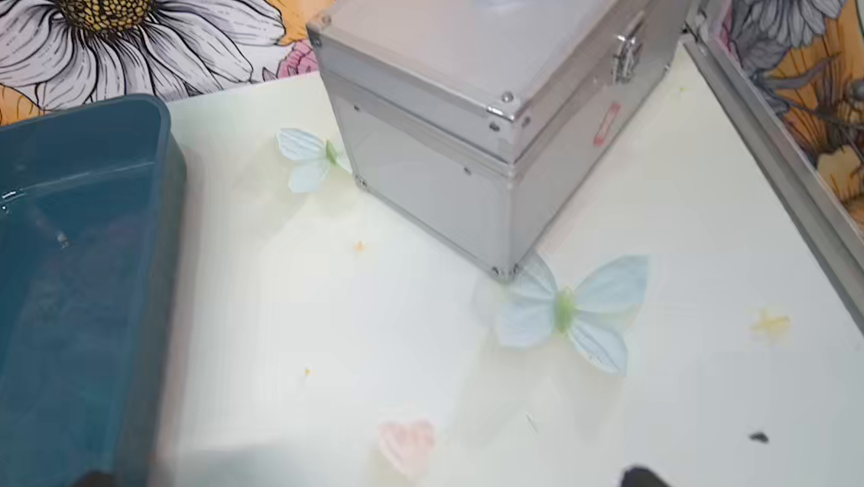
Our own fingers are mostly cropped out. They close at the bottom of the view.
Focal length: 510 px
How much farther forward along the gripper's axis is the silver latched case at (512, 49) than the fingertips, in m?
Roughly 0.224m ahead of the tips.
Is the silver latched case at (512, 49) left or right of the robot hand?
The silver latched case at (512, 49)? right.
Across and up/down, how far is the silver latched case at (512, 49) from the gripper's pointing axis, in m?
Move the gripper 0.079m to the right and 0.027m up.
